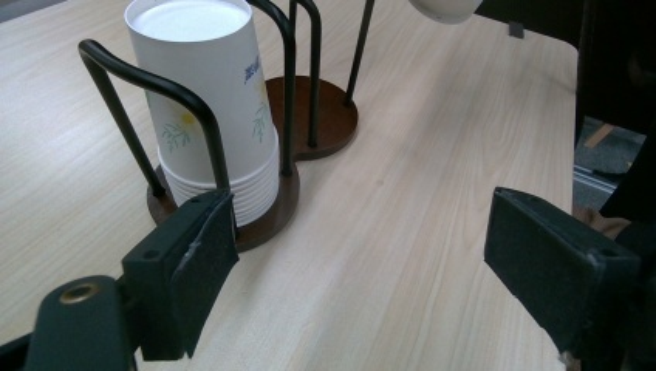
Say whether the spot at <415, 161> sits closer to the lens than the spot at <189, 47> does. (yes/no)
No

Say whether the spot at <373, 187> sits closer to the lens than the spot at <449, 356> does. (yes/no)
No

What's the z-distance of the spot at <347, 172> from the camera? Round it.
11 in

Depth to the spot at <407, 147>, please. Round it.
12 in

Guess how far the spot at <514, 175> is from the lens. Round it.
12 in

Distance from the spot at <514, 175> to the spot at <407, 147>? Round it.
4 in

